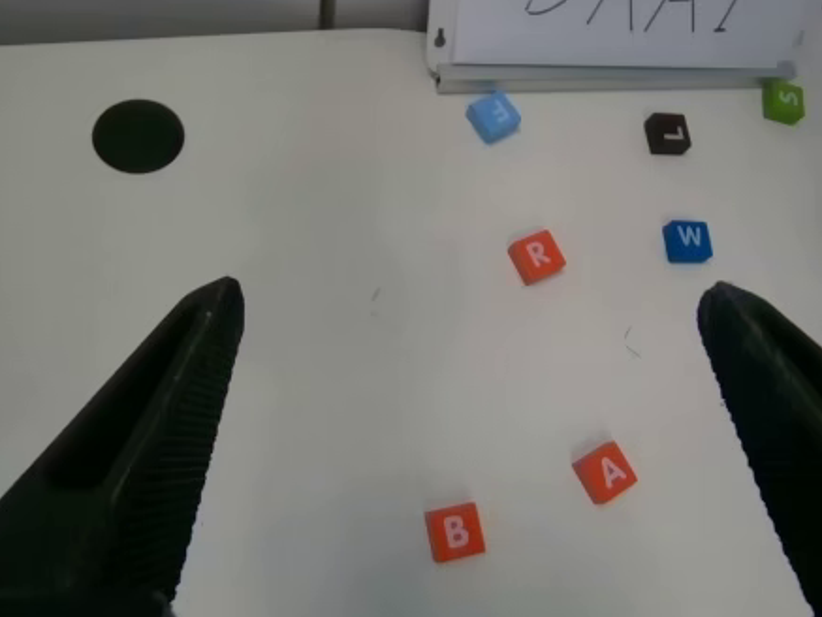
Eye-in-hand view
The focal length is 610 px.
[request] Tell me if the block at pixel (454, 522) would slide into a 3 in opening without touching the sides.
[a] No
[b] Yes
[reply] b
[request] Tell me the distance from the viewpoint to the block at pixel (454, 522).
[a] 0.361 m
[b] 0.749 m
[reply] a
